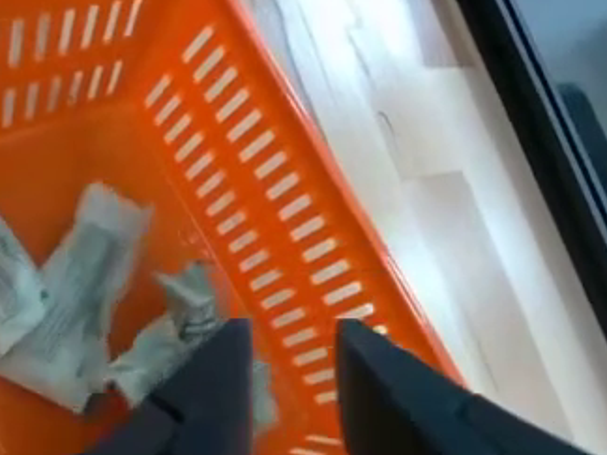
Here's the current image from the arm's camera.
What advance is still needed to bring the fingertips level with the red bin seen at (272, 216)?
Around 7.9 cm to go.
